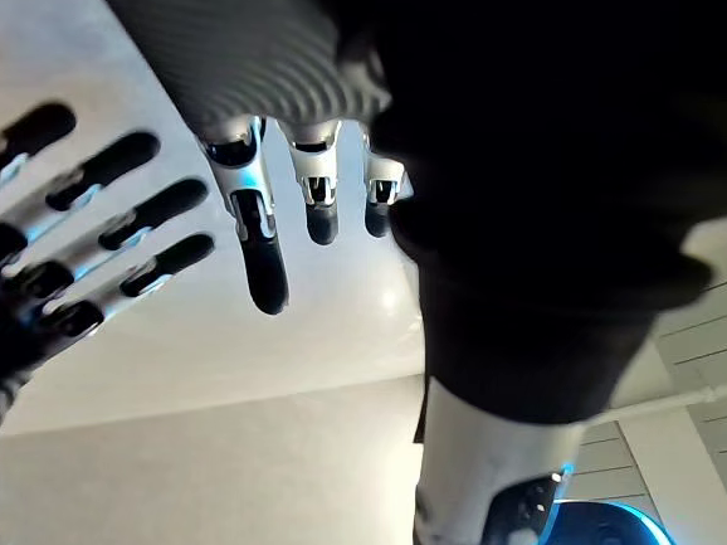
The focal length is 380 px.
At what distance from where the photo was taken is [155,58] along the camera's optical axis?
7.2 cm

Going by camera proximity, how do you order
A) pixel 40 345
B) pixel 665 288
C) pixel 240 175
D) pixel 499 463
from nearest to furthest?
1. pixel 665 288
2. pixel 499 463
3. pixel 240 175
4. pixel 40 345

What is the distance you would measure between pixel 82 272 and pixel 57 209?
0.115 feet

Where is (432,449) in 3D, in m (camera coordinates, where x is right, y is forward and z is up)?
(0.018, 0.099, -0.047)

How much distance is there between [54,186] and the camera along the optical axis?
165 millimetres

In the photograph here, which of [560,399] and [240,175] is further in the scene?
[240,175]

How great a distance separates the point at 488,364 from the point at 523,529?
0.05 metres

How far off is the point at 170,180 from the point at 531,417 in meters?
0.20

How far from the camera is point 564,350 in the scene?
0.220 feet

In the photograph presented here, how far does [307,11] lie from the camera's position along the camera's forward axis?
6.4 centimetres

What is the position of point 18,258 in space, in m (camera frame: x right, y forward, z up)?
(-0.145, 0.162, 0.006)

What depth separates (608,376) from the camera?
0.07 m

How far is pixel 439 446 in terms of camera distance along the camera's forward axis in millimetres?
95

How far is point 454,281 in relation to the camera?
0.07 m

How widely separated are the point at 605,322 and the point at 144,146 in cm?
18.9

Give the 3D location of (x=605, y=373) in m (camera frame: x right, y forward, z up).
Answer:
(0.047, 0.073, -0.020)

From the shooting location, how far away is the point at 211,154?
0.10 meters

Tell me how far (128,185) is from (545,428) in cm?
20.9

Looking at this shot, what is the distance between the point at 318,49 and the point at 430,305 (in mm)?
53

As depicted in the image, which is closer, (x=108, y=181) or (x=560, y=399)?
(x=560, y=399)

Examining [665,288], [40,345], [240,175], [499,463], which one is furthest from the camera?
[40,345]

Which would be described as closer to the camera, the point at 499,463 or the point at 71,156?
the point at 499,463

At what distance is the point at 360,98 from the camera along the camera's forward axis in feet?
0.25
